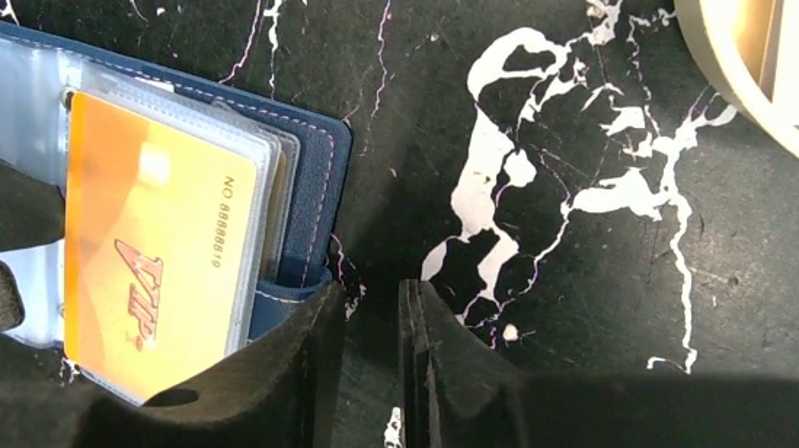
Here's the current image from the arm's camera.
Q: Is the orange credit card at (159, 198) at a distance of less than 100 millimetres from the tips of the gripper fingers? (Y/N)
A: Y
